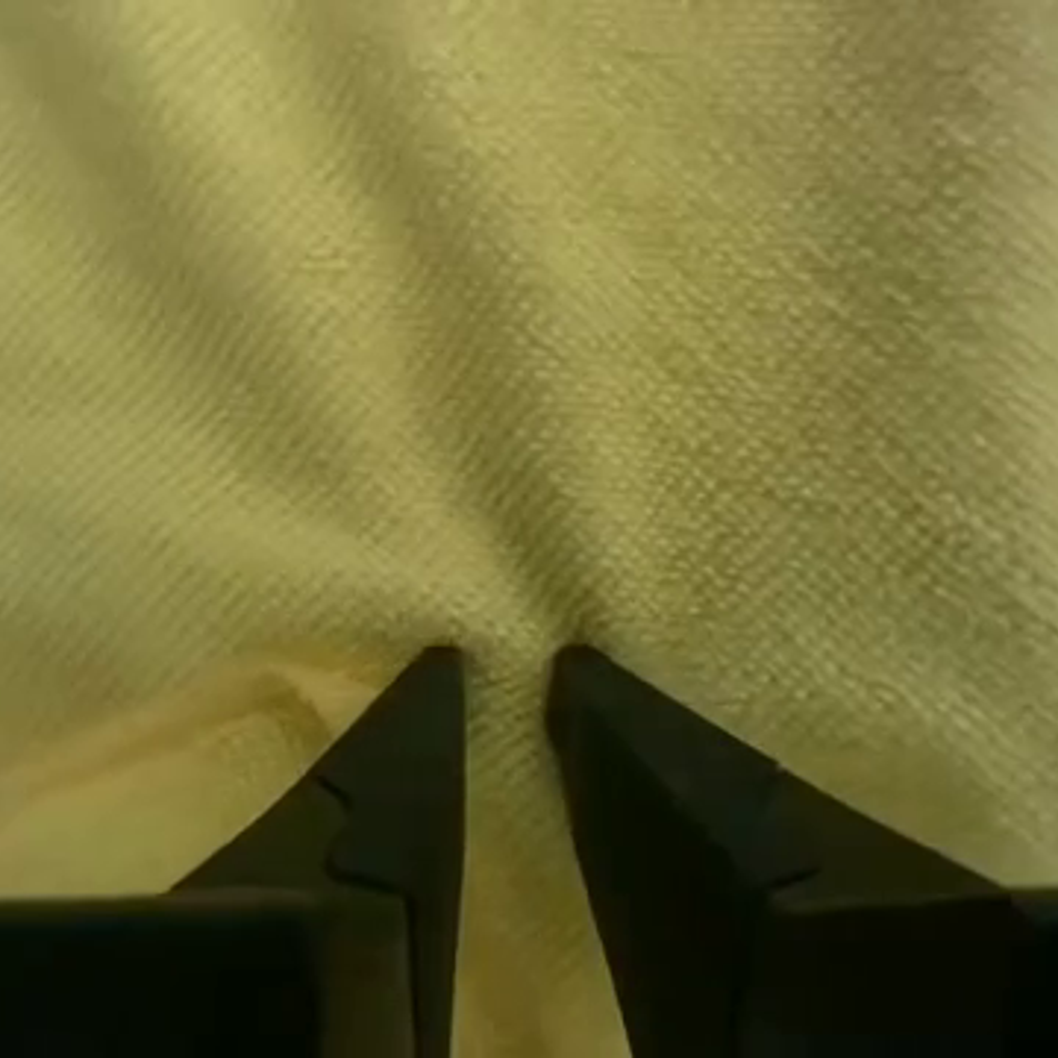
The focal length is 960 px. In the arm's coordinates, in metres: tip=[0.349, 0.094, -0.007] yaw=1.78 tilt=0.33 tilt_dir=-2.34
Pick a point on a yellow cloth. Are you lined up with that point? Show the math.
Yellow cloth: at (142, 354)
Where the gripper would land: (534, 691)
Error right in the picture ≈ -0.047 m
Error up in the picture ≈ 0.039 m
Picture right, in the arm's axes = (cos(yaw), sin(yaw)) = (cos(1.78), sin(1.78)) = (-0.208, 0.978)
Picture up, in the arm's axes = (-sin(yaw), cos(yaw)) = (-0.978, -0.208)
Move = error right × picture right + error up × picture up = -0.047 × (-0.208, 0.978) + 0.039 × (-0.978, -0.208) = (-0.028, -0.054) m
Target = tip + move = (0.349, 0.094) + (-0.028, -0.054) = (0.321, 0.040) m
Distance to move = √((-0.028)² + (-0.054)²) = 0.061 m
Lined up (within 0.02 m)? 0.061 ≥ 0.02, so no
